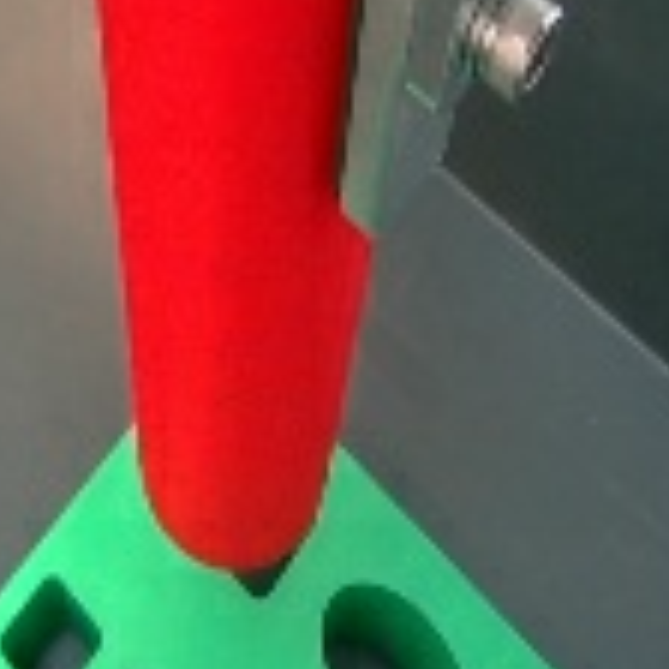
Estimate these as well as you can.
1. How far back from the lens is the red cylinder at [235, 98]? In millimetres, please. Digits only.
131
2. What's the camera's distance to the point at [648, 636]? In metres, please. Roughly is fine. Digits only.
0.40
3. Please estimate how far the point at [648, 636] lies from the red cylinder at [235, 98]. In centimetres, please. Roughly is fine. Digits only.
32
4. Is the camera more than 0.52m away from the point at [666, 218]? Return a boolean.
False
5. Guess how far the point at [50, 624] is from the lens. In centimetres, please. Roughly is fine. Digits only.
34
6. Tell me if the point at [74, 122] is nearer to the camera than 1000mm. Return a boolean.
True
